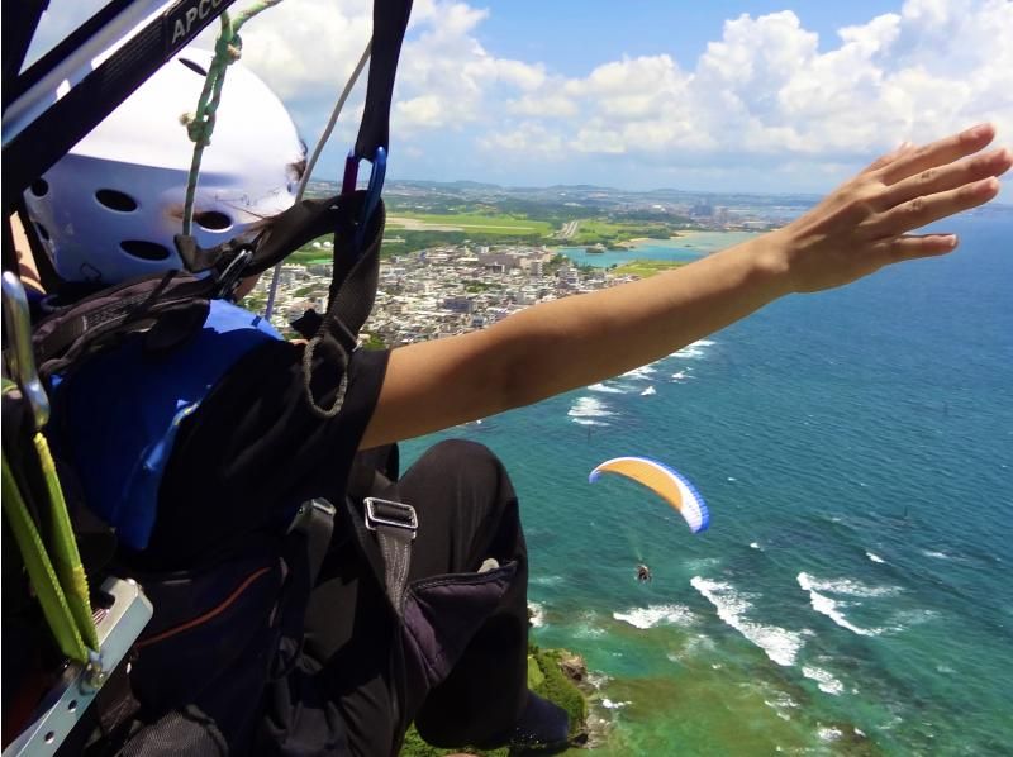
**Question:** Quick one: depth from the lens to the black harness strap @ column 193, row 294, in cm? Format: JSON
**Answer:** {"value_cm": 106.7}

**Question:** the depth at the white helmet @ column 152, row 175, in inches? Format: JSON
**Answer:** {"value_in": 45.1}

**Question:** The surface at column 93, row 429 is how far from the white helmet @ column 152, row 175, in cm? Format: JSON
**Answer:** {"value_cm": 25.3}

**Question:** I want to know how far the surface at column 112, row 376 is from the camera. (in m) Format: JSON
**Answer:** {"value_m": 1.056}

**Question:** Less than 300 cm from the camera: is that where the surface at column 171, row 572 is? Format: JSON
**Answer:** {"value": true}

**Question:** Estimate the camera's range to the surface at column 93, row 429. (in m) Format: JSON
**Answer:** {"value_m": 1.049}

